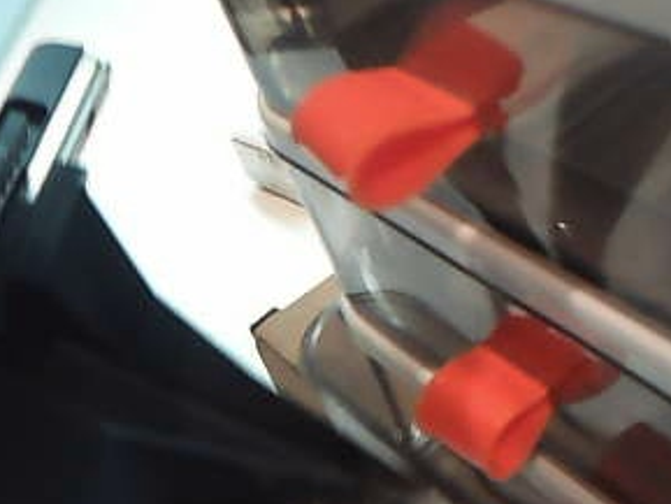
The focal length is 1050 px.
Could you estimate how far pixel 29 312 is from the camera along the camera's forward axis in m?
0.171

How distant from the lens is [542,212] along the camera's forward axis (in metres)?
0.107

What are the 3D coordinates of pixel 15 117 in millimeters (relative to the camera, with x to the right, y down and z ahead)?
(-59, -25, 196)

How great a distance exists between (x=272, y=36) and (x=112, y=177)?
16.96 inches

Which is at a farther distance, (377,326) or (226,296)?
(226,296)

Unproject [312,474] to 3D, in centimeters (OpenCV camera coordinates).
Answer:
(-0.4, 3.7, 17.6)

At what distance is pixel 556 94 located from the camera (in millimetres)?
91

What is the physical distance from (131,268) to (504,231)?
0.284ft

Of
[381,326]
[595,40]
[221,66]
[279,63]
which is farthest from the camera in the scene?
[221,66]

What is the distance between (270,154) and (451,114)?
0.370 metres

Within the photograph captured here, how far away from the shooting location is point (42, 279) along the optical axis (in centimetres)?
17.2

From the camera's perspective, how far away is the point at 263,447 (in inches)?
6.87

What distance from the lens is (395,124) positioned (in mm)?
99

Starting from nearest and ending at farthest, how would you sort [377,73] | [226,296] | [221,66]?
[377,73] → [226,296] → [221,66]

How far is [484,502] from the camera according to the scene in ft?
0.573

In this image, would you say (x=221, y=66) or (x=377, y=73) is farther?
(x=221, y=66)

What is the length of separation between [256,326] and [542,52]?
21.5 centimetres

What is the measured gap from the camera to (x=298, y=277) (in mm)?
443

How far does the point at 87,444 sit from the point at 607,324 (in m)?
0.088

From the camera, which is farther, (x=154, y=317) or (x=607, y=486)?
(x=154, y=317)

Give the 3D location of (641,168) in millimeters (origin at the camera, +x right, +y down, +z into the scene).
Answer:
(26, -7, 89)

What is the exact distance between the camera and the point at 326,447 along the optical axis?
18.0 centimetres

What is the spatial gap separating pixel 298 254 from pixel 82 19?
1.068 ft
